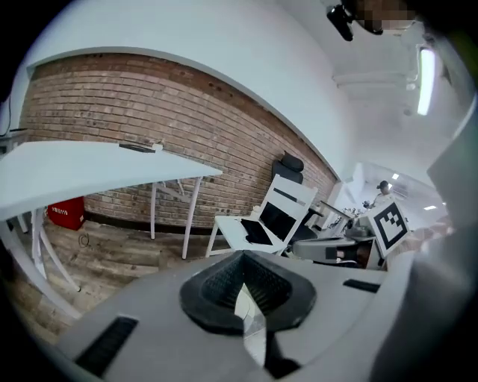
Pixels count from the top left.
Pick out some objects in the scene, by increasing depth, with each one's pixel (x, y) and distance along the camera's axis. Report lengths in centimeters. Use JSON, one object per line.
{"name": "white folding chair", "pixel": [236, 236], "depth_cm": 62.7}
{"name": "black flat object", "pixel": [256, 233], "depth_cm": 67.4}
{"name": "black office chair", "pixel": [290, 167], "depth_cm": 118.9}

